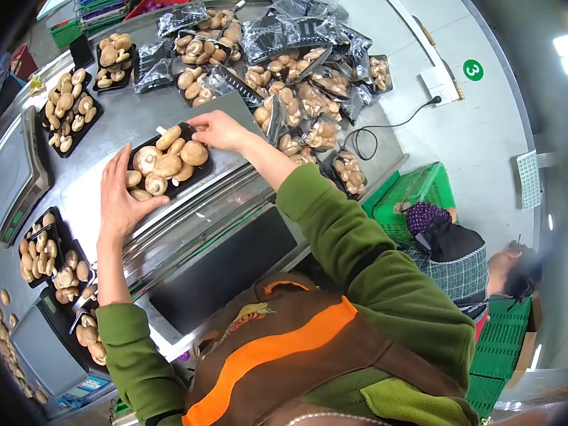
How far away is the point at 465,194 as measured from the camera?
2.920ft

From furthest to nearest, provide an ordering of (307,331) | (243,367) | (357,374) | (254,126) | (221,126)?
(254,126)
(221,126)
(307,331)
(243,367)
(357,374)

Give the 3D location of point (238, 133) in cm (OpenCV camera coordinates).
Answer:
(-8.3, -14.1, 36.9)

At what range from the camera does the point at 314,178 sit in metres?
0.34

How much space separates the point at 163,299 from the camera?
41.5cm

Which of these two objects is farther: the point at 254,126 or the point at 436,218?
the point at 436,218

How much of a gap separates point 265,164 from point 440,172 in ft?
3.21

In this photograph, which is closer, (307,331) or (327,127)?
(307,331)

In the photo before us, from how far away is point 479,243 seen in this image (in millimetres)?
428

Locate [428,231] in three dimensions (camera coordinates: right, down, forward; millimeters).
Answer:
(460, 65, 582)

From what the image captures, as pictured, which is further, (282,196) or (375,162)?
(375,162)

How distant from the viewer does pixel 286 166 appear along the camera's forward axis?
36.4cm

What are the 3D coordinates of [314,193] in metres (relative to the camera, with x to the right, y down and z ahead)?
(0.048, -0.030, 0.339)

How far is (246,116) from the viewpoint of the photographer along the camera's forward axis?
1.560 feet

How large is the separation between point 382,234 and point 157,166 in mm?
388

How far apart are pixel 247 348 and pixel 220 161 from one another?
1.204 ft

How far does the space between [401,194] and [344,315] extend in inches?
33.74

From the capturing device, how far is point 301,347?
17.9cm

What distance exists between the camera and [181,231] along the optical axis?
40.1 centimetres

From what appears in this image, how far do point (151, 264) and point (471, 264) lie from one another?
0.78 m

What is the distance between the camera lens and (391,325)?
17.1 cm

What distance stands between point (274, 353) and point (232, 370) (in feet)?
0.16

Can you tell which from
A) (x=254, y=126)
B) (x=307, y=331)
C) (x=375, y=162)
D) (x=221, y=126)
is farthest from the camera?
(x=375, y=162)
